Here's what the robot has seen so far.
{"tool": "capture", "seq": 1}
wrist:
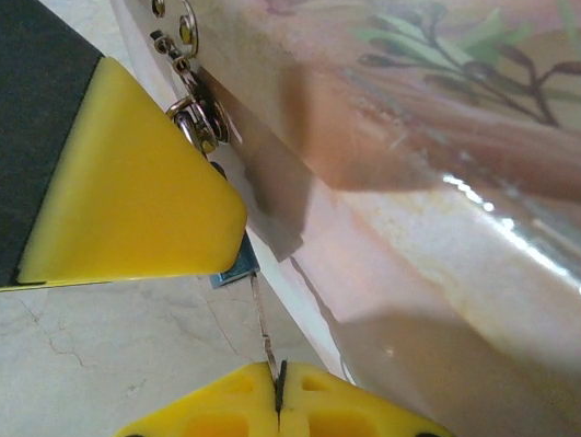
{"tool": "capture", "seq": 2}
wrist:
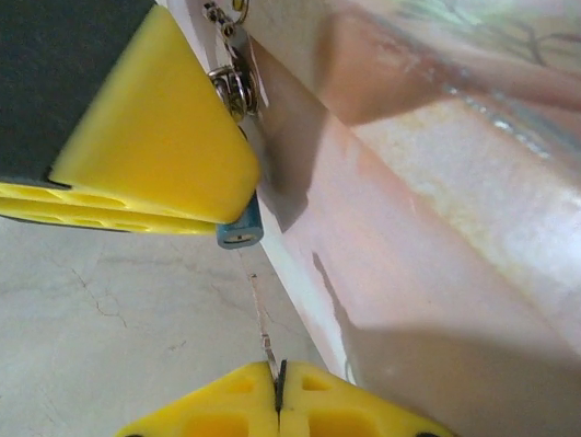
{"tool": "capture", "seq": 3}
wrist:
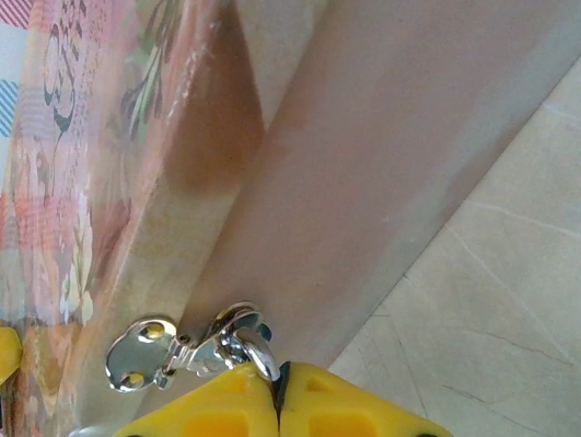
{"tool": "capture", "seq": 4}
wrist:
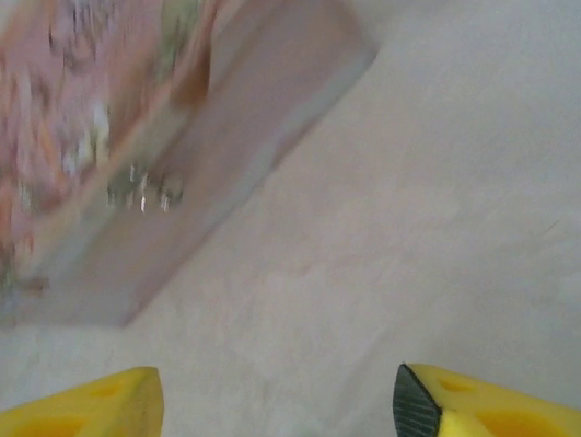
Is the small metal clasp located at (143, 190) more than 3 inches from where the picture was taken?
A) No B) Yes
B
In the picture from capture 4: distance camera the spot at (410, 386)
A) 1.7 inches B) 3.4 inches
B
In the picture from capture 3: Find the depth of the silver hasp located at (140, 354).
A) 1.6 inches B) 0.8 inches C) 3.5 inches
C
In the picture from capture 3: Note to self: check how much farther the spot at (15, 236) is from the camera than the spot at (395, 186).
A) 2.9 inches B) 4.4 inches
A
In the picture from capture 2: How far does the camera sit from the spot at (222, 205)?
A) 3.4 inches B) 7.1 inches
A
